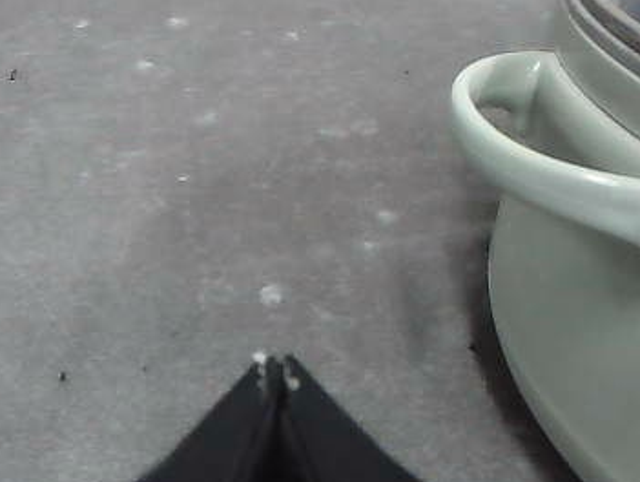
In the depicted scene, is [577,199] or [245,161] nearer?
[577,199]

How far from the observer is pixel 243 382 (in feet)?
0.391

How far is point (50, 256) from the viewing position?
343 millimetres

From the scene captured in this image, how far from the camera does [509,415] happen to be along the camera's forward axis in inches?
11.13

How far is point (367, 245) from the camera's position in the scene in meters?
0.357

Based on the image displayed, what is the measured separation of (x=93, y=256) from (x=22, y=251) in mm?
31

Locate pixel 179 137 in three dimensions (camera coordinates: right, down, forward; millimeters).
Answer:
(-74, -54, 429)

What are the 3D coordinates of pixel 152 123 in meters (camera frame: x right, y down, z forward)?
(-0.091, -0.064, 0.442)

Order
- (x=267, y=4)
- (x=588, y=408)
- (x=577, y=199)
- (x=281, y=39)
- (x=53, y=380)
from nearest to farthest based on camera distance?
1. (x=577, y=199)
2. (x=588, y=408)
3. (x=53, y=380)
4. (x=281, y=39)
5. (x=267, y=4)

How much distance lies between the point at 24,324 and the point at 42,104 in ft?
0.610

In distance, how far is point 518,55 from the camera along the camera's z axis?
0.224 metres

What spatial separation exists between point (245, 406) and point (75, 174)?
31.0 centimetres

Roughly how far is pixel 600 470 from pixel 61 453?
0.160 metres

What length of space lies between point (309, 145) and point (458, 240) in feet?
0.342

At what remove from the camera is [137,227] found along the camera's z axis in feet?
1.187

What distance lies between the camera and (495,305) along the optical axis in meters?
0.273

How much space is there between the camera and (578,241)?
213mm

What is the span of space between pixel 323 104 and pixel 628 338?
288 millimetres

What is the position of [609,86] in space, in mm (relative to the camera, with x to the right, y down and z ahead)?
(67, -36, 196)

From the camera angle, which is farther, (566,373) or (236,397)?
(566,373)

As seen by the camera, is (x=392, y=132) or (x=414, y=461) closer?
(x=414, y=461)

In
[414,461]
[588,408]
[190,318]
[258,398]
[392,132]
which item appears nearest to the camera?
[258,398]

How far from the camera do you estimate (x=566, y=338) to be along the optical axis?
0.227m
